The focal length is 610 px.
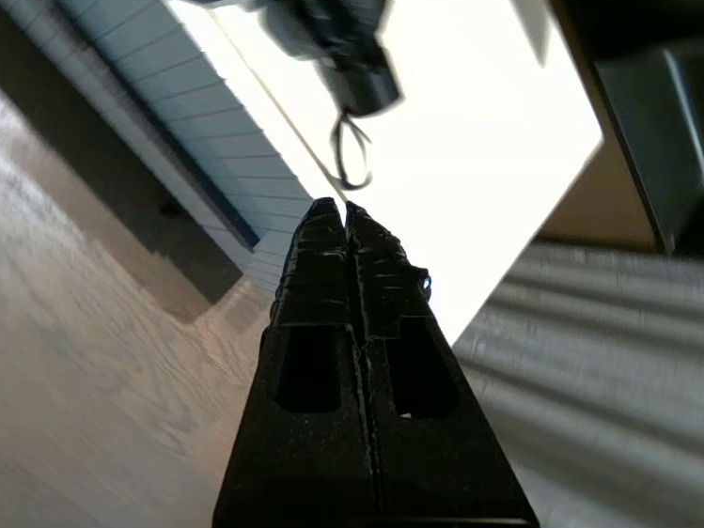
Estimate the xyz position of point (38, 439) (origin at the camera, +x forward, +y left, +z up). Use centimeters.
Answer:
(73.6, 40.3, -22.6)

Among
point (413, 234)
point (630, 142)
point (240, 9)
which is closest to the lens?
point (240, 9)

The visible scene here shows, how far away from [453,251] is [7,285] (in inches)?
20.86

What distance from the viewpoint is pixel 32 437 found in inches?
28.81

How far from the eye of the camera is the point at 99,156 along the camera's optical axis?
29.36 inches

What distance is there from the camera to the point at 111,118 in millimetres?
621

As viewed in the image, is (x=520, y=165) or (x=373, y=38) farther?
(x=520, y=165)

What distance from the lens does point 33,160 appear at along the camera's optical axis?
69.7 centimetres

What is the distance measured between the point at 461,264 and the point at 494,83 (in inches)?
6.60

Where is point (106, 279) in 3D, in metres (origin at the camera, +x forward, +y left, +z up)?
(0.769, 0.325, -0.020)

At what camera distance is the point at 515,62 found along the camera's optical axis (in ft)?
1.894

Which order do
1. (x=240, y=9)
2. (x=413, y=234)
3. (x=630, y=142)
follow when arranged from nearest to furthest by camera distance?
(x=240, y=9)
(x=413, y=234)
(x=630, y=142)

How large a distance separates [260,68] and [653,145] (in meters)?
0.577

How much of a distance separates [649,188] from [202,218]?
1.819ft

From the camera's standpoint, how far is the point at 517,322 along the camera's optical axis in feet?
2.861

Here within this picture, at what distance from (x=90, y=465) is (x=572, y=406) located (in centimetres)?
63.1

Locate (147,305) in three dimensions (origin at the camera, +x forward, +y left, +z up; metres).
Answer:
(0.808, 0.283, -0.058)

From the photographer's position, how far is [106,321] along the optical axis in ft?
2.544

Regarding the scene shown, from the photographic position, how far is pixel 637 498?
0.687 meters

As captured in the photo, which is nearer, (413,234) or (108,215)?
(413,234)

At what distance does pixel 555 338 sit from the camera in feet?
2.739

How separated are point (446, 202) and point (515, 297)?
39.9 centimetres

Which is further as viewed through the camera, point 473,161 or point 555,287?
point 555,287
